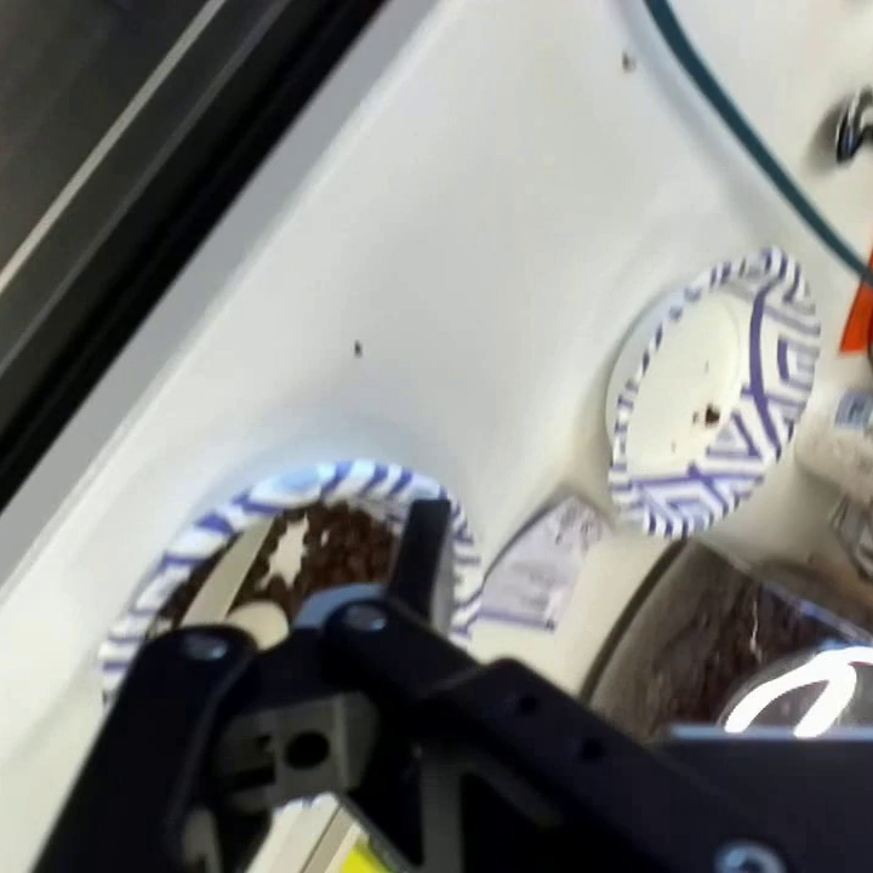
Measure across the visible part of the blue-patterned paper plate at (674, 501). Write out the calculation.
Physical size ≈ 14.8 cm
Edges: (623, 517), (798, 266)
Size in pixels = √((798 - 623)² + (517 - 266)²) = 306 px
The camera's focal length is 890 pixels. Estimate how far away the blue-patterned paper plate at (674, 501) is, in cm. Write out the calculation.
Depth = focal length · physical size / size in pixels = 890 · 14.8 / 306 = 43.0 cm
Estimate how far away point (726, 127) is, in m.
0.398
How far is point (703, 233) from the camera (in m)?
0.419
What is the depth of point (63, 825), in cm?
8.1
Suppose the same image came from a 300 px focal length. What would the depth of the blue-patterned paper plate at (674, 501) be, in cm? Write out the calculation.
Depth = focal length · physical size / size in pixels = 300 · 14.8 / 306 = 14.5 cm
